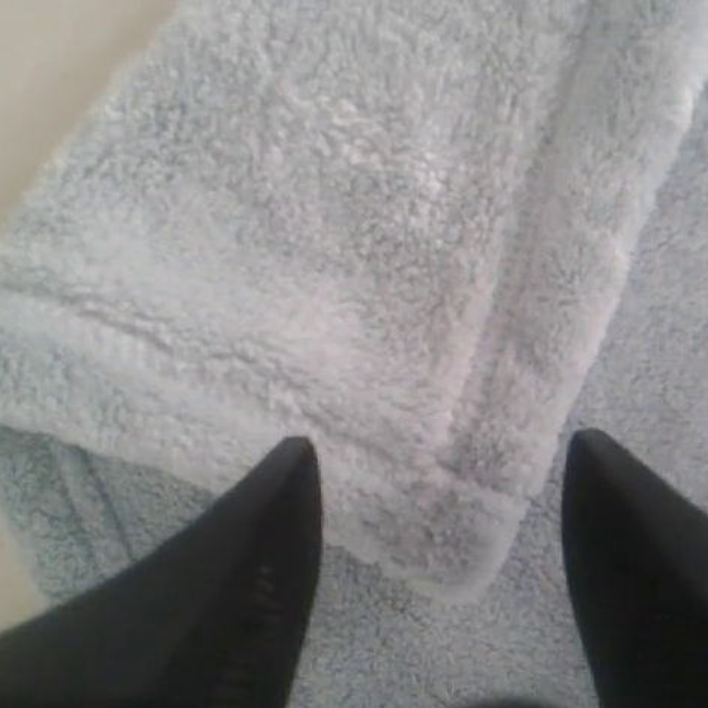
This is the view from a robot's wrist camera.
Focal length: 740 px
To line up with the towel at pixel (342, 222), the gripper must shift left.
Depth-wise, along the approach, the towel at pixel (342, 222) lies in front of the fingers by 0.04 m.
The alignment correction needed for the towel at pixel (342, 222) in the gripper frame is 0.02 m to the left and 0.04 m up.
